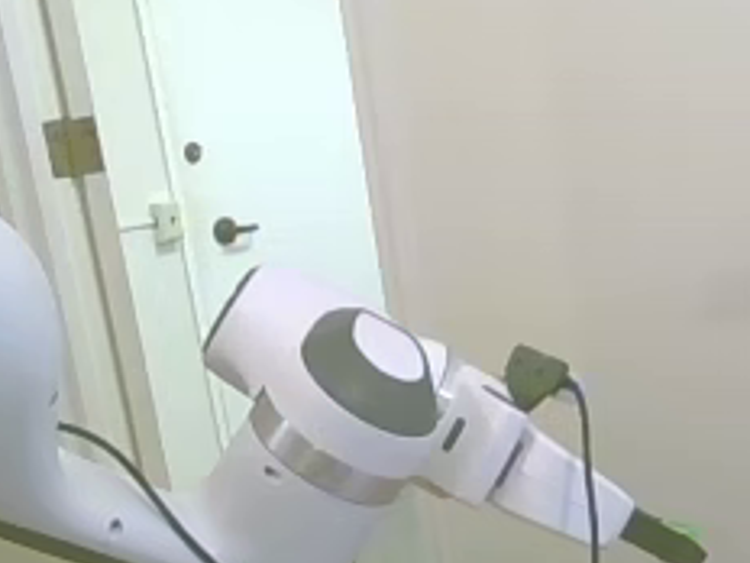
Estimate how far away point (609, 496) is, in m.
0.740
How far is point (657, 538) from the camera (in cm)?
83.8
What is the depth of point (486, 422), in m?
0.736
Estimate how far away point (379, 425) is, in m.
0.661
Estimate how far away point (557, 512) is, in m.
0.736
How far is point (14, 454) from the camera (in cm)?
56.2
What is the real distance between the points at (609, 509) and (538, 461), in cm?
5.1
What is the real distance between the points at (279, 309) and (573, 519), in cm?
20.8
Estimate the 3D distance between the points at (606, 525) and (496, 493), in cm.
6.7
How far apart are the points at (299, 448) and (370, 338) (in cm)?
7.4
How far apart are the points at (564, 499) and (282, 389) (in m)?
0.177
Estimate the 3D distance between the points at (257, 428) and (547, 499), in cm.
17.2
